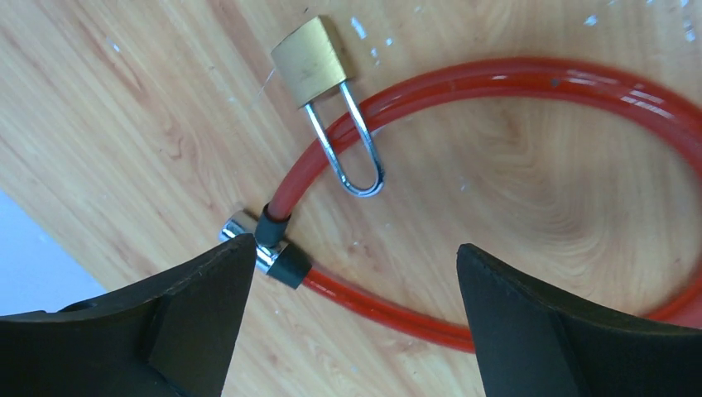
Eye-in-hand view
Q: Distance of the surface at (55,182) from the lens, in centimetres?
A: Maybe 33.8 centimetres.
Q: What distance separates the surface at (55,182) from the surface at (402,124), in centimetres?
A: It comes to 35.9 centimetres.
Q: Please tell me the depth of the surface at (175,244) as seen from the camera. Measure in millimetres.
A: I'd say 310 millimetres.
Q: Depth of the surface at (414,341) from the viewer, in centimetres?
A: The camera is 24.8 centimetres from the surface at (414,341).
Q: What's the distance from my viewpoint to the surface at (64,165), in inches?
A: Maybe 12.2 inches.
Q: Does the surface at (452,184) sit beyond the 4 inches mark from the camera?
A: yes
